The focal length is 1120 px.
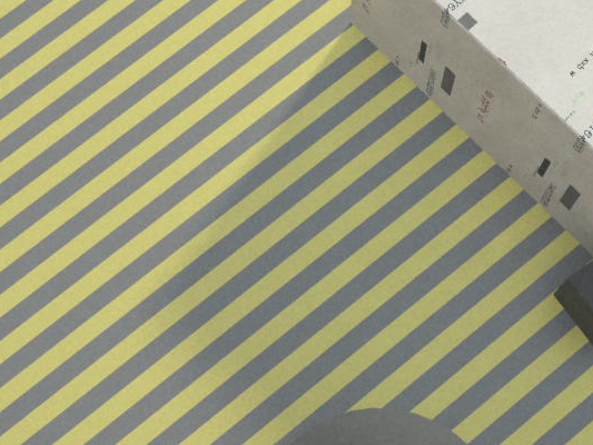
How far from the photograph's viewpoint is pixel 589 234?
52.5 centimetres

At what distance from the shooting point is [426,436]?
12.64 inches

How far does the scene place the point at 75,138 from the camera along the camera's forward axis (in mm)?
566

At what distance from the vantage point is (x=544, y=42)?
47.0cm

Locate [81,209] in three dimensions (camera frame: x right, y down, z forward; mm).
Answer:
(-107, -6, 556)

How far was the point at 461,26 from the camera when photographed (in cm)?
47.4

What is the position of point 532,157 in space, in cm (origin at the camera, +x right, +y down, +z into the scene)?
(10.8, -3.0, 51.3)

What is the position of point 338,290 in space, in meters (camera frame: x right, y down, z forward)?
(0.020, 0.033, 0.541)

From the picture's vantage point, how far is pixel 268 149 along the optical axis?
1.842 ft

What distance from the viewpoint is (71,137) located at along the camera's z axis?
1.859ft

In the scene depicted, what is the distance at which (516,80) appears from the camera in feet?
1.53

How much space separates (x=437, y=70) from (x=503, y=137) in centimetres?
4.4

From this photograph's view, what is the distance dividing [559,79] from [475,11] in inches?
1.80

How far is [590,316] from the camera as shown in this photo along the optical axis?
507 mm
